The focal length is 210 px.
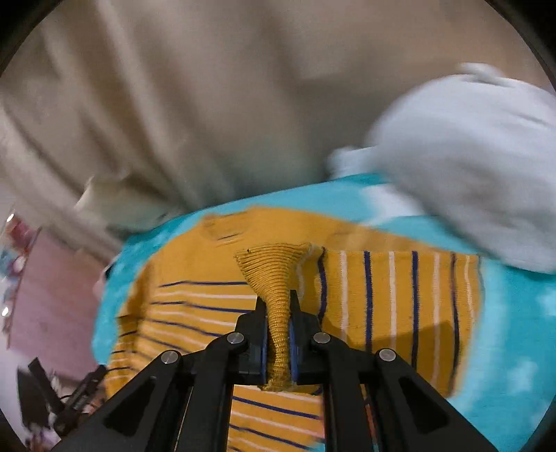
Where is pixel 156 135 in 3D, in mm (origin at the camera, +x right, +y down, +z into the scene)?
(-236, -206, 340)

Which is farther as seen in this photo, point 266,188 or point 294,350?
point 266,188

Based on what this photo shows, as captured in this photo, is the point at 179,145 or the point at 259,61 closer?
the point at 259,61

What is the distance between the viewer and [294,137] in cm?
30.8

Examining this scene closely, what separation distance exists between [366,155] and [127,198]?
0.53 meters

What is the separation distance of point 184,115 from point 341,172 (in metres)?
0.29

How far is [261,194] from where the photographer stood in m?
0.44

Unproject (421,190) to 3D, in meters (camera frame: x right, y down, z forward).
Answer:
(0.168, -0.056, 0.199)

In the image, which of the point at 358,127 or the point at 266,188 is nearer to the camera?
the point at 358,127

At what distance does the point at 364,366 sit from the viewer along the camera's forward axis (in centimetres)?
6.2

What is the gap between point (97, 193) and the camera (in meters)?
0.36

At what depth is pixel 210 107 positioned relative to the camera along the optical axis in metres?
0.28

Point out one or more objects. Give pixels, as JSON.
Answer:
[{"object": "blanket", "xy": [504, 330]}]

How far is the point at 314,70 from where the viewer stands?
0.21m

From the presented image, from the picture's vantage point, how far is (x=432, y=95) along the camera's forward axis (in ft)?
0.48

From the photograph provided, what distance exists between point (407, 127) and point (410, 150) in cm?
3.0

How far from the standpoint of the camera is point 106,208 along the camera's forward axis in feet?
1.36

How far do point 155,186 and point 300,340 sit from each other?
1.771 feet
